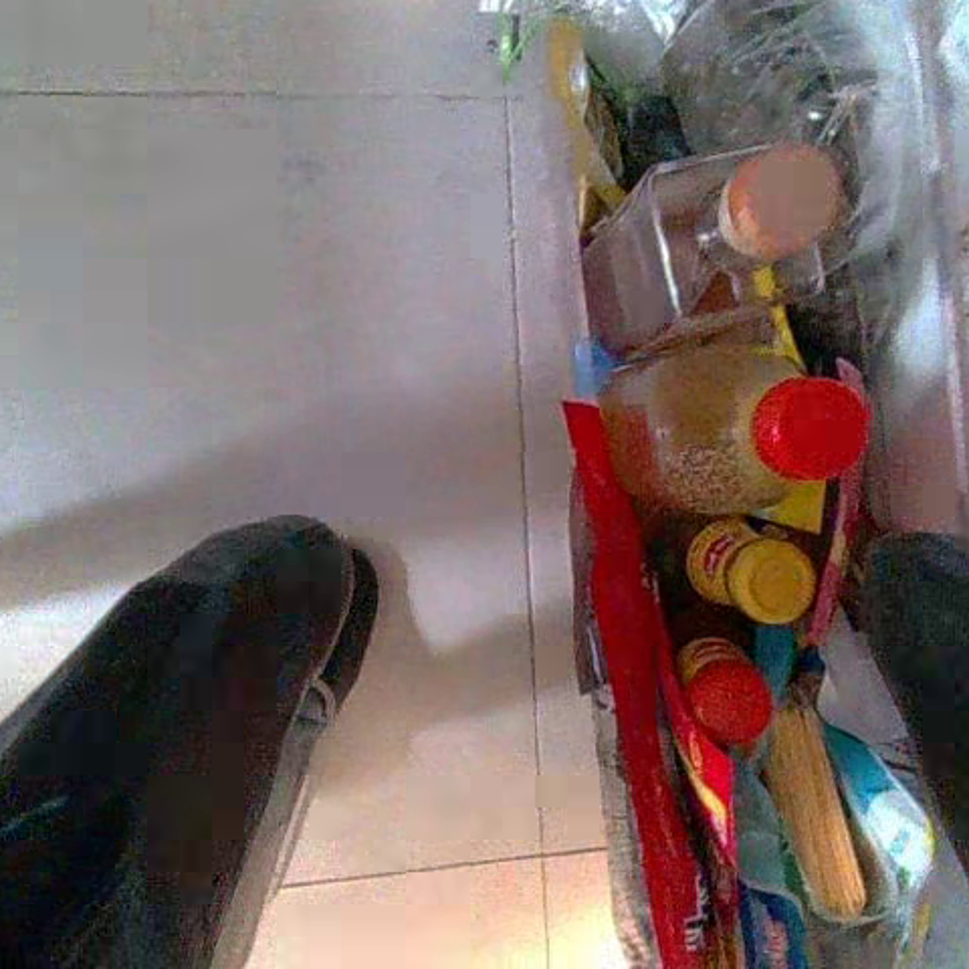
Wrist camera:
What gripper opening do I need for the red cap seen at [810, 422]? Approx. 4.1 cm.
distance from the red cap seen at [810, 422] to the bottle seen at [721, 422]? Approx. 3.9 cm.
